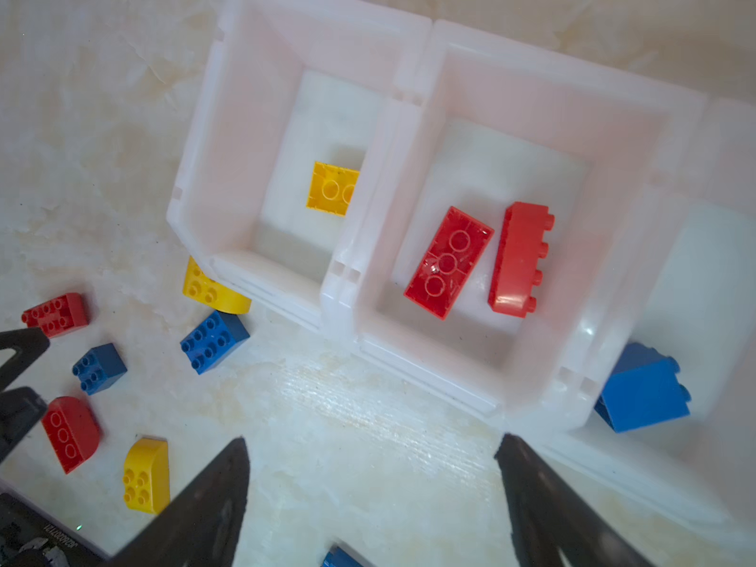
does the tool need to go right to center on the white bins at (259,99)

no

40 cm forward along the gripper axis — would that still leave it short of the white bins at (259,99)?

no

